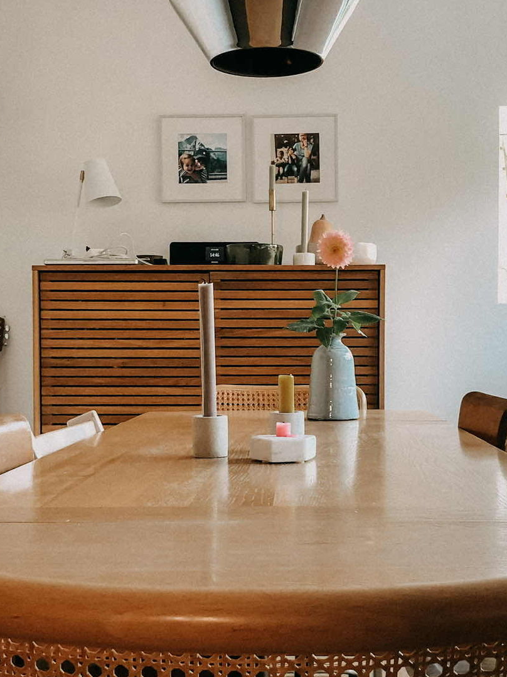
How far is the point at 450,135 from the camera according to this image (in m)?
4.87

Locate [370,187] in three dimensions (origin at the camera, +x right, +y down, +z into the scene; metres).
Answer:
(0.65, -0.83, 4.87)

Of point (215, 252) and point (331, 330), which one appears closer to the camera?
point (331, 330)

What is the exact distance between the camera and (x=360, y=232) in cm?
487

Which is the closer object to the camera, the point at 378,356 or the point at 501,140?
the point at 378,356

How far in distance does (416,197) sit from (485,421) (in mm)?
2869

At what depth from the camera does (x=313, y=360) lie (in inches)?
90.4

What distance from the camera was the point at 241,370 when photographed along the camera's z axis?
14.4 feet

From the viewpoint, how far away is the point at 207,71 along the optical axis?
4.92 metres

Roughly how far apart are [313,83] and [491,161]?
3.51 ft

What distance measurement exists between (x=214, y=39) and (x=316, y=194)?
2.95 m

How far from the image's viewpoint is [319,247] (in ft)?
7.59

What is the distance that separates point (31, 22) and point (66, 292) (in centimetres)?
163

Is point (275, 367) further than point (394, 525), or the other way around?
point (275, 367)

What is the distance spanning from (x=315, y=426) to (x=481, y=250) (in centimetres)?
292

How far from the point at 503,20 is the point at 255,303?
2139mm

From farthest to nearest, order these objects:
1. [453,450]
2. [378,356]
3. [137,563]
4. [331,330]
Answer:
[378,356], [331,330], [453,450], [137,563]

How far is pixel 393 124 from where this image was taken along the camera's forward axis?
16.0ft

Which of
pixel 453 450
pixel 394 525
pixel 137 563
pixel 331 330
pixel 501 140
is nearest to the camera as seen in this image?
pixel 137 563

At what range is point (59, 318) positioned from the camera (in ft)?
14.5

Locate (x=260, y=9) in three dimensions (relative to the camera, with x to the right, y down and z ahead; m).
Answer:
(0.02, -0.68, 1.87)

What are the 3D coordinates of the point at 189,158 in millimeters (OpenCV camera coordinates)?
(-351, -985, 4900)

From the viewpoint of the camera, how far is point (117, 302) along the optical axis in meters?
4.40
